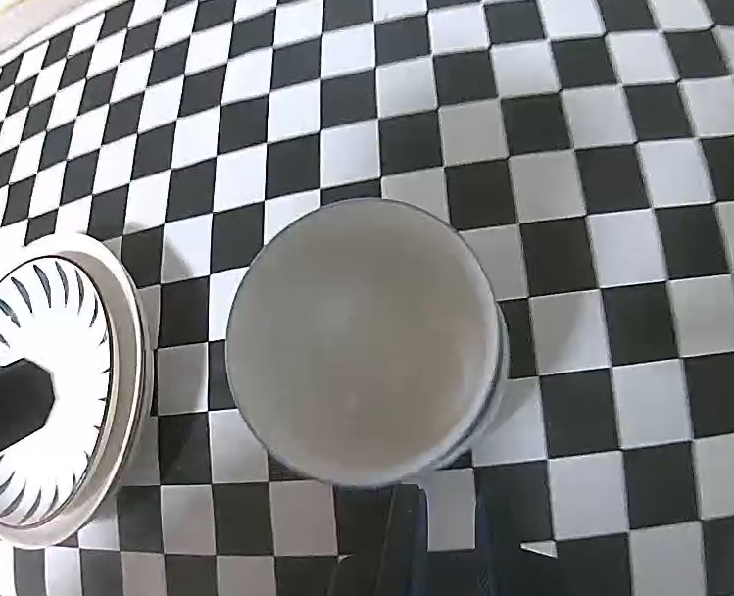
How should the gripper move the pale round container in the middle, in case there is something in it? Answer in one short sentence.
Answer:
Grip it gently by the sides and keep it upright.
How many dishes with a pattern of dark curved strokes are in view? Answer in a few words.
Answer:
Just one
Estimate depth: the spot at pixel (662, 563). Use a full sentence.
Answer:
The camera is separated from the spot at pixel (662, 563) by 24.0 centimeters.
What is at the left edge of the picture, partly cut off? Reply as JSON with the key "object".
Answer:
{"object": "round white dish with dark curved strokes around it"}
What's the depth of the black-and-white checkered mat @ (645, 174) in this frame? Use a full sentence.
Answer:
The distance between the lens and the black-and-white checkered mat @ (645, 174) is 29.3 centimeters.
